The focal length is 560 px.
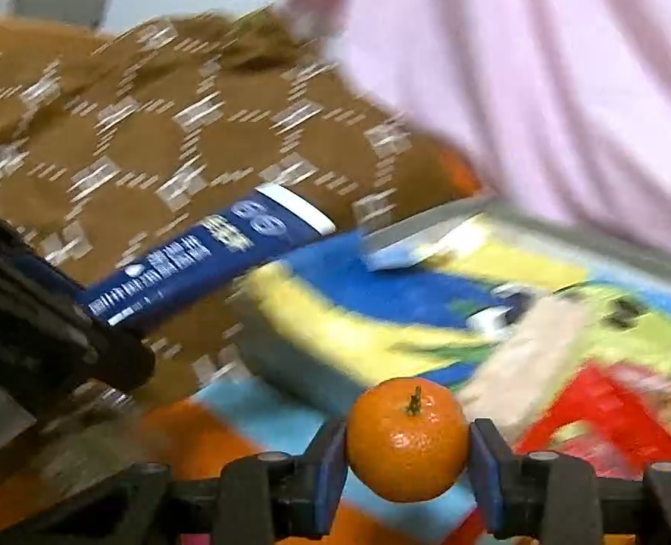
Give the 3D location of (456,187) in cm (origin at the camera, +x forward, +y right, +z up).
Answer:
(45.5, 9.9, 7.1)

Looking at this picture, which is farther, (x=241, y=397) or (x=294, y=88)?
(x=294, y=88)

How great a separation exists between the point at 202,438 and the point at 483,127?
1.191 ft

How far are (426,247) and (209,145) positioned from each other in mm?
175

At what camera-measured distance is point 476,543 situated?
6.78 inches

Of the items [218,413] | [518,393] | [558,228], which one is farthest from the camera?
[558,228]

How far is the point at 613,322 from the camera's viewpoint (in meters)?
0.34

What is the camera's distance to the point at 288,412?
281 millimetres

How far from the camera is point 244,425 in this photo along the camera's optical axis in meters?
0.27

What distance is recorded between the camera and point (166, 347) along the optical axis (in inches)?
11.77

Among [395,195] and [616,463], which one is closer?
[616,463]

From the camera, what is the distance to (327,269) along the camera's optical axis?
13.76 inches

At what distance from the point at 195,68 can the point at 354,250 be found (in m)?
0.21

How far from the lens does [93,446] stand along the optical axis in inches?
8.70

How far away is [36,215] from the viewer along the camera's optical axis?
330 mm

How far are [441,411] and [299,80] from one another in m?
0.36

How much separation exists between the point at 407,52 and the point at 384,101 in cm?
5.8

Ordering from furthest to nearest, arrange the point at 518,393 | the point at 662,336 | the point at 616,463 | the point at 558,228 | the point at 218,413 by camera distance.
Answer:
the point at 558,228
the point at 662,336
the point at 218,413
the point at 518,393
the point at 616,463

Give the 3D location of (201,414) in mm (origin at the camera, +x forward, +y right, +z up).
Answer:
(275, -69, -71)

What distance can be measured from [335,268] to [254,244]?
0.16 m

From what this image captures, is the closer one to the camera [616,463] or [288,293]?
[616,463]

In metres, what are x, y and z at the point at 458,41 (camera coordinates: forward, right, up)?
(0.493, 0.111, 0.221)

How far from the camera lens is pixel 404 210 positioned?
1.319 ft
